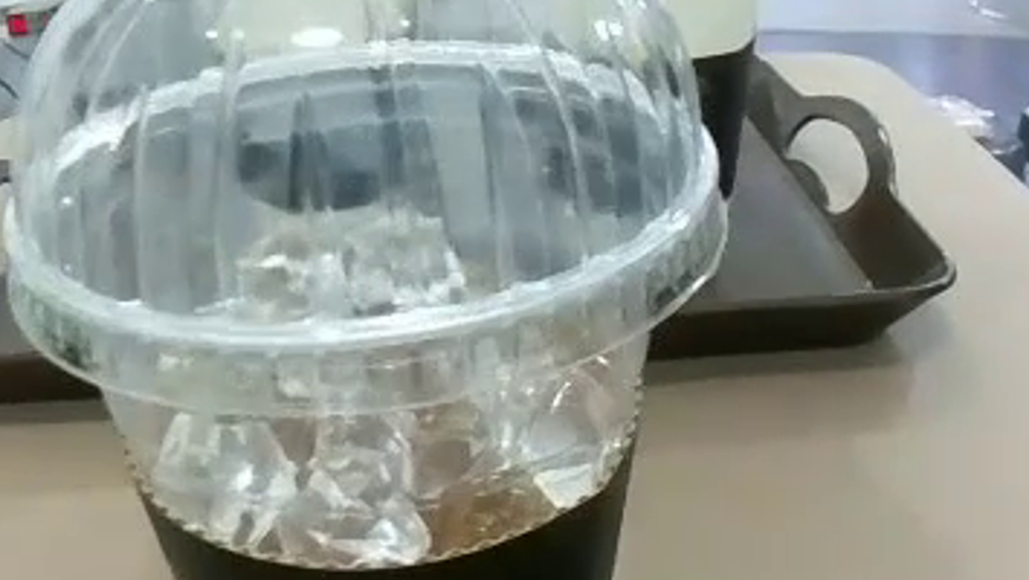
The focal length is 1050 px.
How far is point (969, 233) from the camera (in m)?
0.423
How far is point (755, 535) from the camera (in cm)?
27.7
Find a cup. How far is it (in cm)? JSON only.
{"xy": [360, 233], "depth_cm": 9.9}
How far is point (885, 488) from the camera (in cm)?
28.7
